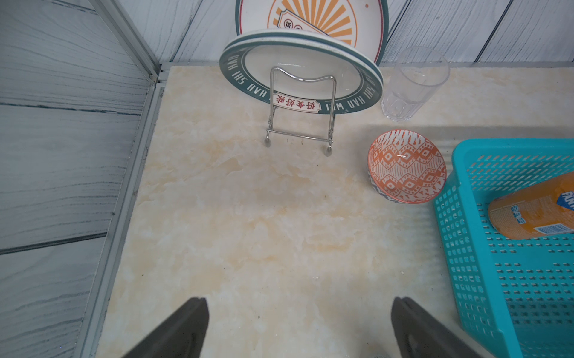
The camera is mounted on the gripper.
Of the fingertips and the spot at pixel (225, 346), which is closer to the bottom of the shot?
The spot at pixel (225, 346).
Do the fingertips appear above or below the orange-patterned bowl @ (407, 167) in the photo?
Below.
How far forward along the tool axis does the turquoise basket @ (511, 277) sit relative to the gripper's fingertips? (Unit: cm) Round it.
~15 cm.
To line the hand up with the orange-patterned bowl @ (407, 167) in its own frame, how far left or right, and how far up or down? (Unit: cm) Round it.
Right 19 cm, down 3 cm.
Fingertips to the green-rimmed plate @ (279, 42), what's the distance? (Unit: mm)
~180 mm.
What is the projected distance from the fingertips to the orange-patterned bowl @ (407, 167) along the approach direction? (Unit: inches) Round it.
~10 in.
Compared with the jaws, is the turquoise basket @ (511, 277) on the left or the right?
Right.
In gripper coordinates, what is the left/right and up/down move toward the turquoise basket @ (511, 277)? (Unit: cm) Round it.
Right 32 cm, down 16 cm.
